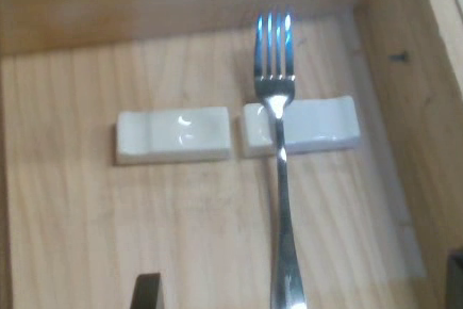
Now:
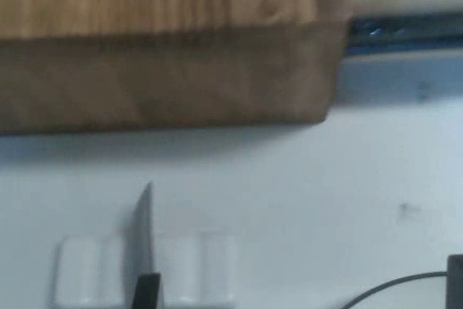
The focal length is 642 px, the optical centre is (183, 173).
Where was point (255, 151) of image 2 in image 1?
out of view
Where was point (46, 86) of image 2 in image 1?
out of view
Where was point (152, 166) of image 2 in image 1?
out of view
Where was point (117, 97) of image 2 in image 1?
out of view
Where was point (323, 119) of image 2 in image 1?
out of view
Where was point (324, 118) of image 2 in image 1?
out of view
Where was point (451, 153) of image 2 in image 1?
out of view
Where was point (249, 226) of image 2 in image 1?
out of view
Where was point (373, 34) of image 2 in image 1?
out of view
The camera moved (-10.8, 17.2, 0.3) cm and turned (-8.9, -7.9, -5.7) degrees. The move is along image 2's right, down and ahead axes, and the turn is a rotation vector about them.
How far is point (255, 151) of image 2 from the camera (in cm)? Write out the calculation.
Match in image 1: out of view, so can't triangulate
Estimated depth ≈ 39.4 cm
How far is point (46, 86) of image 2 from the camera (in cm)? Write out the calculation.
Match in image 1: out of view, so can't triangulate
Estimated depth ≈ 35.2 cm
